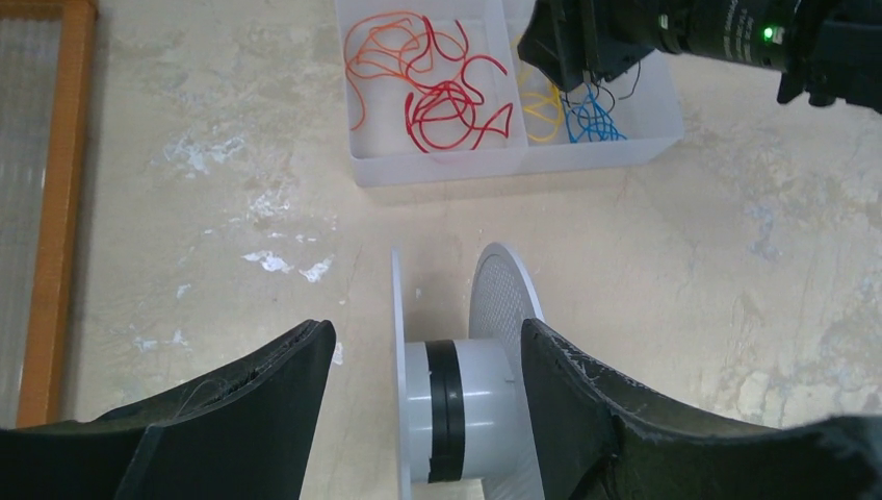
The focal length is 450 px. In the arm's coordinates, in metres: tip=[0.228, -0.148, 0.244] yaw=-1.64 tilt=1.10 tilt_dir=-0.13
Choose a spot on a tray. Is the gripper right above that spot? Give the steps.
Tray: at (458, 169)
Where the gripper would land: (401, 356)
Error right in the image: about 0.042 m
Error up in the image: about 0.156 m
Image right, in the arm's axes = (cos(yaw), sin(yaw)) = (cos(-1.64), sin(-1.64)) = (-0.069, -0.998)
Image up, in the arm's axes = (-sin(yaw), cos(yaw)) = (0.998, -0.069)
Move = error right * image right + error up * image up = 0.042 * (-0.069, -0.998) + 0.156 * (0.998, -0.069) = (0.153, -0.053) m
New position = tip + move = (0.228, -0.148) + (0.153, -0.053) = (0.381, -0.201) m
Distance to move = sqrt(0.153^2 + (-0.053)^2) = 0.162 m
Lined up (within 0.02 m)? 0.162 >= 0.02, so no
